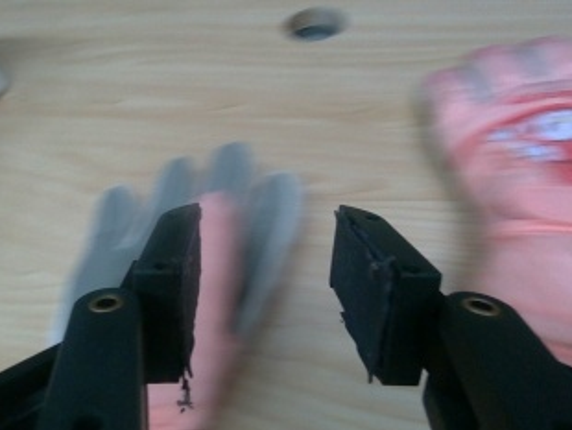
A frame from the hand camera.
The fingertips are 9.9 centimeters off the tabletop.
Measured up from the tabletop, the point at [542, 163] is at 3.9 centimeters.
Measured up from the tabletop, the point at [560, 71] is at 4.1 centimeters.
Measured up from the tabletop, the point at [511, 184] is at 4.0 centimeters.
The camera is 19.6 centimeters above the tabletop.
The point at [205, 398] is 1.7 centimeters above the tabletop.
